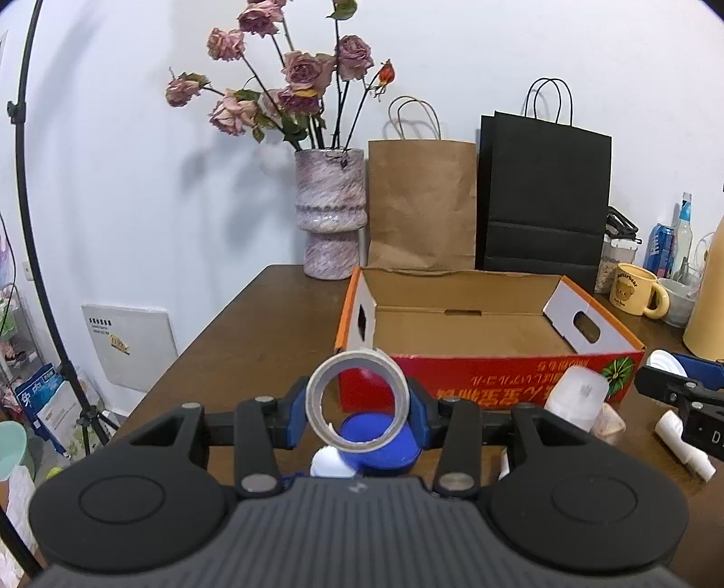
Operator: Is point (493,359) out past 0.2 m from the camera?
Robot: yes
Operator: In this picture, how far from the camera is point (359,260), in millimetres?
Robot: Close to 695 mm.
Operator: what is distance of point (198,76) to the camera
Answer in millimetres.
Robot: It's roughly 455 mm from the lens.
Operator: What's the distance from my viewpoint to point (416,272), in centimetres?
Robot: I'd say 47.9 cm.
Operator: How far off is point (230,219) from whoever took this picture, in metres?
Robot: Close to 0.715 m.
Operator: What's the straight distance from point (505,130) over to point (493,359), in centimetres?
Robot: That's roughly 43.0 cm.
